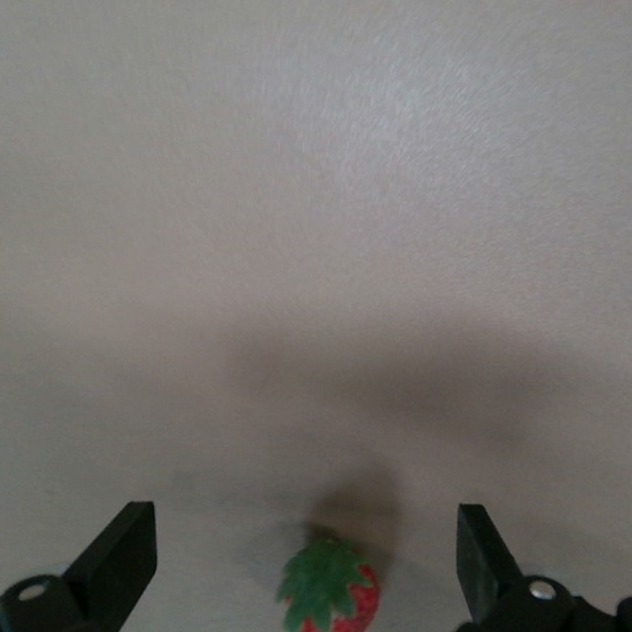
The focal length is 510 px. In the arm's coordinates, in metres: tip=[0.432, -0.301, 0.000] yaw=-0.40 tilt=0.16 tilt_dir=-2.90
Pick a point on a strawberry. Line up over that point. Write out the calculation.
Strawberry: pixel (331, 586)
Where the gripper would land: (311, 502)
Gap right in the image ≈ 0.010 m
Gap up in the image ≈ -0.014 m
Image right, in the arm's axes = (cos(yaw), sin(yaw)) = (cos(-0.40), sin(-0.40)) = (0.921, -0.389)
Image up, in the arm's axes = (-sin(yaw), cos(yaw)) = (0.389, 0.921)
Move = gap right × image right + gap up × image up = 0.010 × (0.921, -0.389) + (-0.014) × (0.389, 0.921) = (0.004, -0.017) m
Goal = tip + move = (0.432, -0.301) + (0.004, -0.017) = (0.436, -0.318) m
Length of the move = √(0.004² + (-0.017)²) = 0.017 m
Lined up before moving (within 0.02 m)? 0.017 < 0.02, so yes
